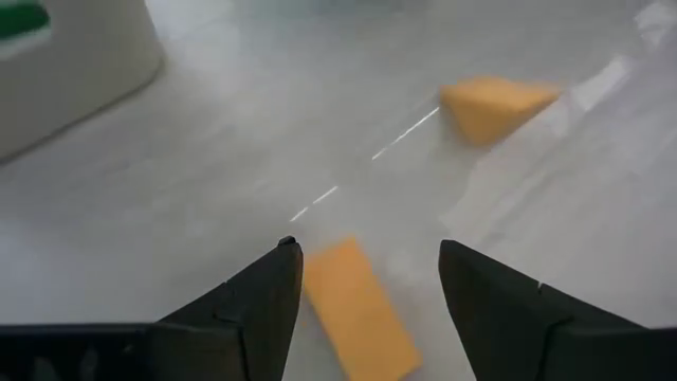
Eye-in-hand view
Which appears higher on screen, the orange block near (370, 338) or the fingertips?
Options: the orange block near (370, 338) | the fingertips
the fingertips

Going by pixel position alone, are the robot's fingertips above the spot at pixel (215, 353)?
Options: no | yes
yes

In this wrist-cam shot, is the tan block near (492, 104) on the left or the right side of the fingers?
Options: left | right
right

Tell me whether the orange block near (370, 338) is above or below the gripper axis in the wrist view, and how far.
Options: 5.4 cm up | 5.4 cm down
5.4 cm down

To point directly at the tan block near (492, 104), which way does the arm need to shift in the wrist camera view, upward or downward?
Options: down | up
up

